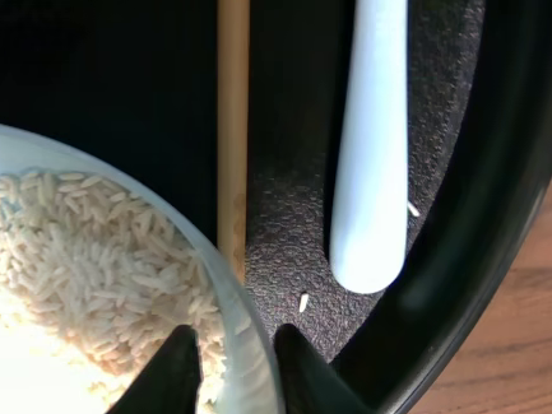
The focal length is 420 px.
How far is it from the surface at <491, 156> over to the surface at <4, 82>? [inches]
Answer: 5.1 in
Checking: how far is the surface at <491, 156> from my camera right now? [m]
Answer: 0.117 m
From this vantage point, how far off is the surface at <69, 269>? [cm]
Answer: 10.0 cm
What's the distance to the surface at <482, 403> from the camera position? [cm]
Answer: 15.4 cm
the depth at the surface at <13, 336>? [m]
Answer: 0.102 m
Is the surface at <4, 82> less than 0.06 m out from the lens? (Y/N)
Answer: N
